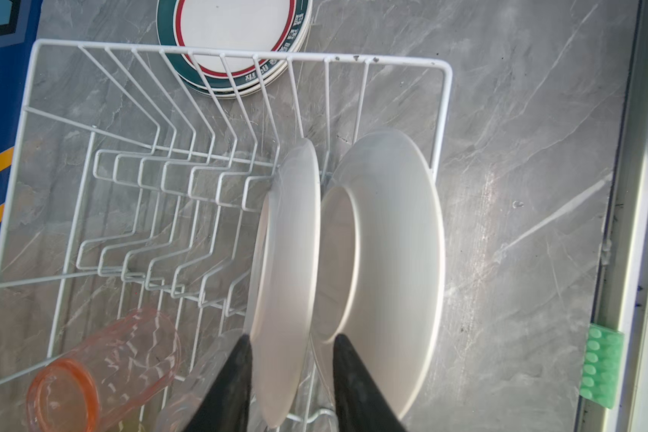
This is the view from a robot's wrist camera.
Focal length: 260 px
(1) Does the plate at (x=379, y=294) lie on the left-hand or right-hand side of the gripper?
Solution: right
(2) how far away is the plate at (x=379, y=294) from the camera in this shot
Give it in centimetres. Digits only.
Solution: 12.2
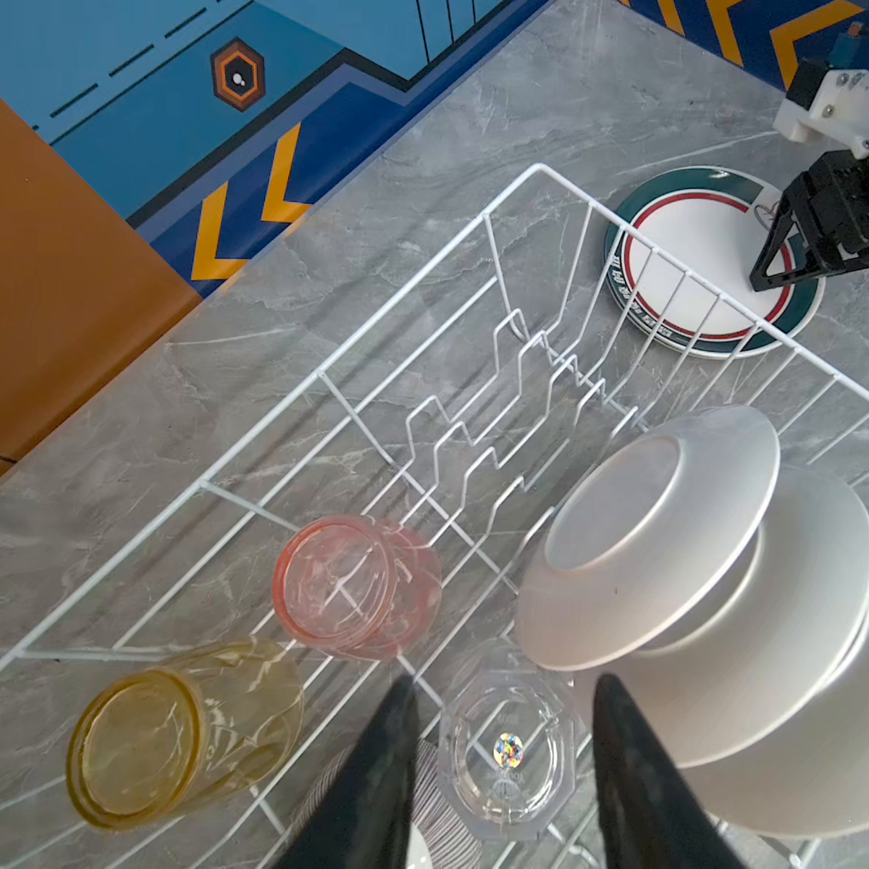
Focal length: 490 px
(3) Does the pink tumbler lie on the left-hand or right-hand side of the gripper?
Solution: left
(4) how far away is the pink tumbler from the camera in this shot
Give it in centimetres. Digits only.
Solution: 25.2
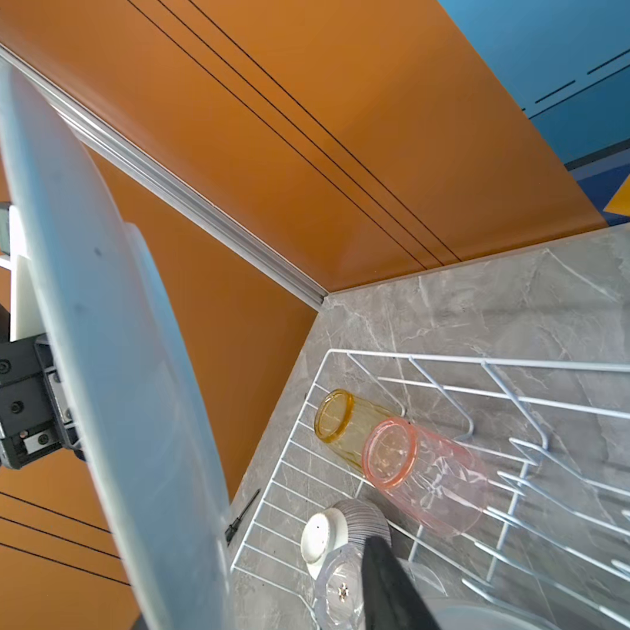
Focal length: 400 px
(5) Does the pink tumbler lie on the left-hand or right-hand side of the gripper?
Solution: right
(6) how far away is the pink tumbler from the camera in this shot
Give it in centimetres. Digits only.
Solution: 33.7
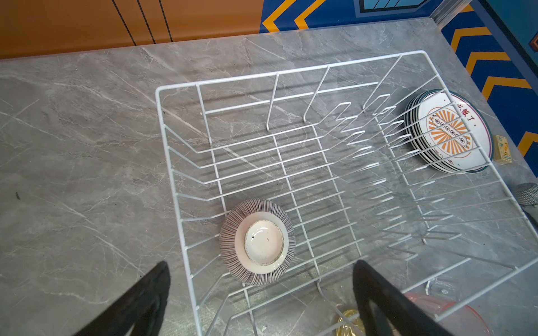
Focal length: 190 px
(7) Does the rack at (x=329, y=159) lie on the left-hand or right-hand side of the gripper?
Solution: right
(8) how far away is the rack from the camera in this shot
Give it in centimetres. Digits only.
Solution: 37.1
